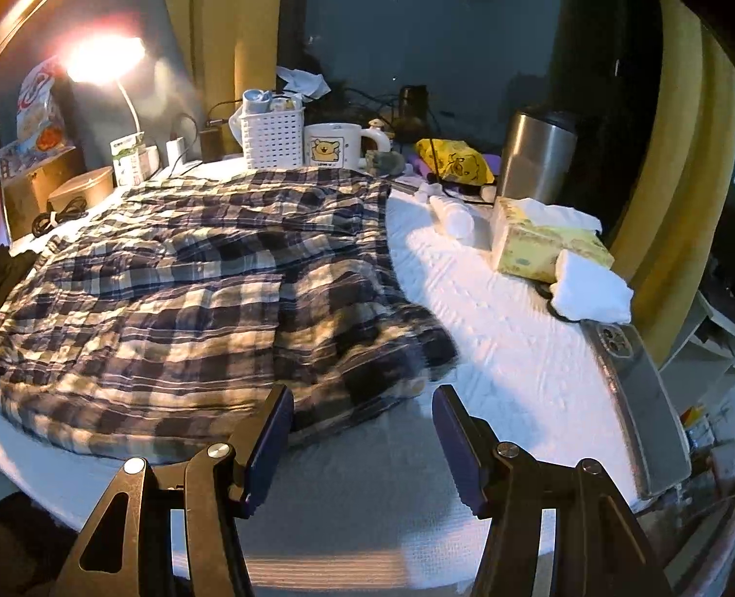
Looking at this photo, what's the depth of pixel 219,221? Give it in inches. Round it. 10
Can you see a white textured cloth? yes
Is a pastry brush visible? no
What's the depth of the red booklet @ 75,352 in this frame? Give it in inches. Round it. red booklet not visible
